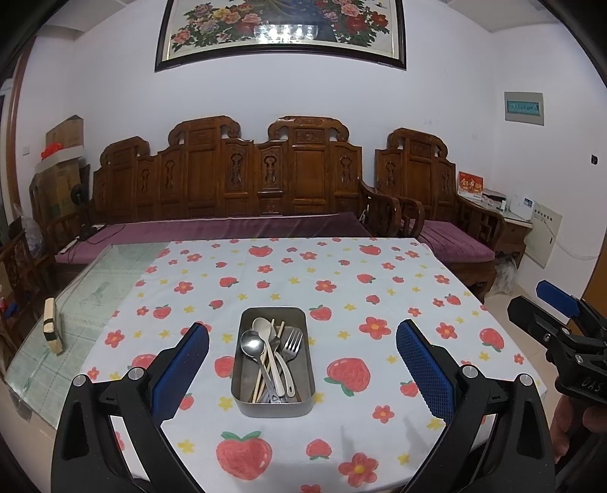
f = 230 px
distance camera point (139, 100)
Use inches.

around 43.4 inches

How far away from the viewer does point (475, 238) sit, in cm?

around 127.6 centimeters

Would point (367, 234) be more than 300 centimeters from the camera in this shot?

no

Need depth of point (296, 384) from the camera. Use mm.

around 352 millimeters

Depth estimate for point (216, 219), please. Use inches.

around 53.5 inches

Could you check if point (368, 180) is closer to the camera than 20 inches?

no

